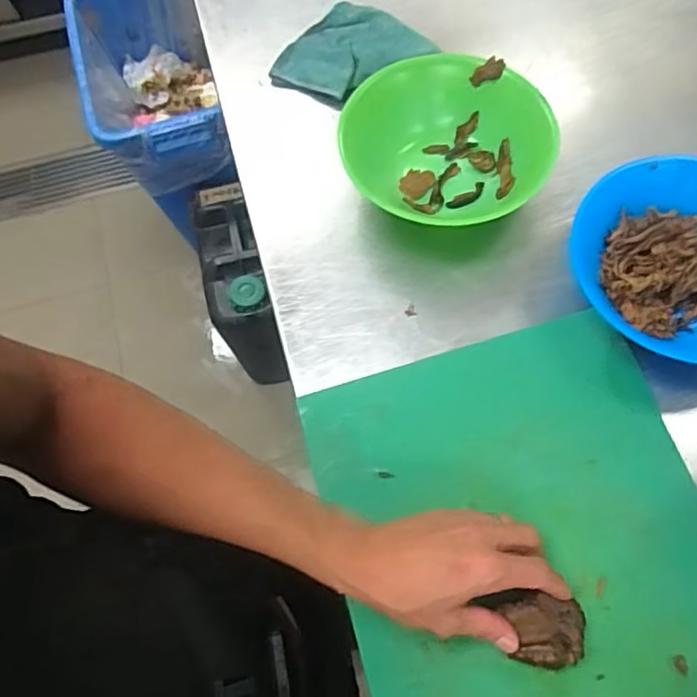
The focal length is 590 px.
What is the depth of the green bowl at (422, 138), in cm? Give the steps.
Edge pixels: (337, 139), (559, 139)
Real size: about 23.7 cm
Size in the image = 559 - 337 = 222 px
Depth = focal length * real size / size in the image = 590 * 23.7 / 222 = 63.0 cm
